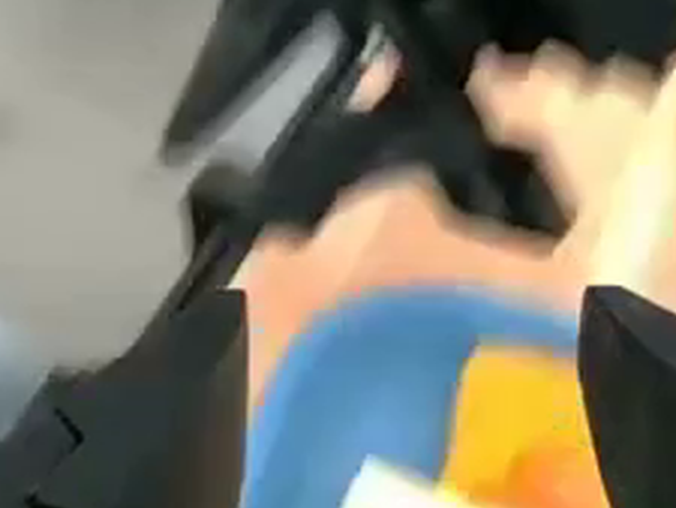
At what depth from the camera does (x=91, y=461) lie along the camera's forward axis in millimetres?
66

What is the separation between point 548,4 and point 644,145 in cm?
23.6

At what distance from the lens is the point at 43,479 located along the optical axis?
0.208 ft

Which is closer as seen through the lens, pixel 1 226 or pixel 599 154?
pixel 599 154

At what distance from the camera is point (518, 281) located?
419 millimetres

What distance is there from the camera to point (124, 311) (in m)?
1.379

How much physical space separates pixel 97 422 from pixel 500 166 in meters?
0.253

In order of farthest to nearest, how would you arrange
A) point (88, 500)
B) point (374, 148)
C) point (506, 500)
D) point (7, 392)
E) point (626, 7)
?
1. point (7, 392)
2. point (506, 500)
3. point (374, 148)
4. point (626, 7)
5. point (88, 500)

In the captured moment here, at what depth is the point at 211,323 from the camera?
0.307ft

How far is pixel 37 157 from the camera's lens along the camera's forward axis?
5.121ft

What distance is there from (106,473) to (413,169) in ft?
0.805

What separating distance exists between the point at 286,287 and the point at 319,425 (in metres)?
0.068

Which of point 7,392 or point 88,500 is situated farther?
point 7,392

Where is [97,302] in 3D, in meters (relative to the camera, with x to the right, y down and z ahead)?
(-0.344, 0.067, 1.387)

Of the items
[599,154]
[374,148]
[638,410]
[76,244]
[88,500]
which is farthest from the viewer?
[76,244]

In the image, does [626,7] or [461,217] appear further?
[461,217]

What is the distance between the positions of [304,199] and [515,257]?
15.5 cm

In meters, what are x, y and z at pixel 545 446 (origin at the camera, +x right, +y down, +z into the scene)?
(0.075, 0.069, 0.361)

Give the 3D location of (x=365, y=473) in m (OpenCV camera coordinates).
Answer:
(0.009, 0.073, 0.335)

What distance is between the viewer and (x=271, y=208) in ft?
0.995

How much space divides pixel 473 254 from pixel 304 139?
14.9 cm

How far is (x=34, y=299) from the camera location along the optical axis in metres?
1.381

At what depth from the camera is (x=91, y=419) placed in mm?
73
